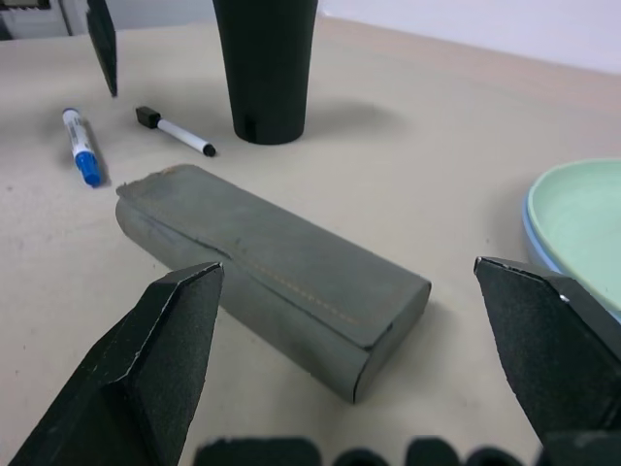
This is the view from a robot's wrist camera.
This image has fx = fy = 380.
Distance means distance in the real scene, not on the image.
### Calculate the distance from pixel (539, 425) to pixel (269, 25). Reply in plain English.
In the real scene, pixel (539, 425) and pixel (269, 25) are separated by 25.0 cm, point to point.

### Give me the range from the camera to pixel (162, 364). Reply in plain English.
Seen from the camera, pixel (162, 364) lies at a depth of 6.8 cm.

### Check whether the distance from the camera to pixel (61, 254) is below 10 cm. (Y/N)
N

